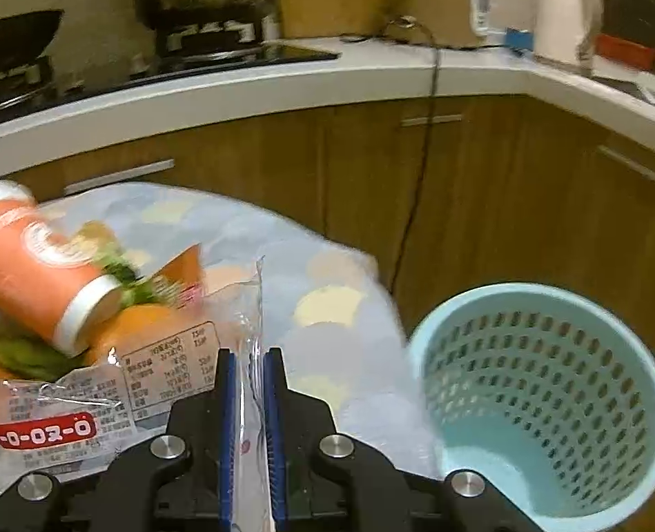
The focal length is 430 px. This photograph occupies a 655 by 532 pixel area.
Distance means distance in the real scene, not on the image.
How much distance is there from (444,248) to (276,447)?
0.825 metres

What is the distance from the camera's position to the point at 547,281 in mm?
826

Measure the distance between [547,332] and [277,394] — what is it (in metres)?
0.420

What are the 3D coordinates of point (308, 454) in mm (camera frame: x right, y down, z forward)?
(-3, 37, 78)

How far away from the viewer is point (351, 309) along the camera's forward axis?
311 mm

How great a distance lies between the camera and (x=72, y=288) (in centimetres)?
19.8

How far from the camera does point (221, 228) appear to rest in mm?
389

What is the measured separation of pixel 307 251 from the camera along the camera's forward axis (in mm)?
366

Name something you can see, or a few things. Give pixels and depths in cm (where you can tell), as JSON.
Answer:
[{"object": "orange cup", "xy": [30, 263], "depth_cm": 19.1}, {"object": "light blue perforated bin", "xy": [542, 408], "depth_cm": 45.5}, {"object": "clear plastic wrapper", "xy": [86, 415]}]

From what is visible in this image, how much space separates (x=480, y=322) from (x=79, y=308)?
1.214 feet

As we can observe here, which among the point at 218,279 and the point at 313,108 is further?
the point at 313,108

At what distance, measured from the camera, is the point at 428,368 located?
37.3 centimetres

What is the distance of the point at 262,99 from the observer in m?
0.512

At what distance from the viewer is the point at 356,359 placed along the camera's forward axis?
0.273 meters

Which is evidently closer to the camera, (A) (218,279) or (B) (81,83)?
(A) (218,279)

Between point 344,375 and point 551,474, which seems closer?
point 344,375

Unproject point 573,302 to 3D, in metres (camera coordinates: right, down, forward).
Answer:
(0.264, 0.038, 0.397)

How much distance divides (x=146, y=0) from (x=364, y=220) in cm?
54.9
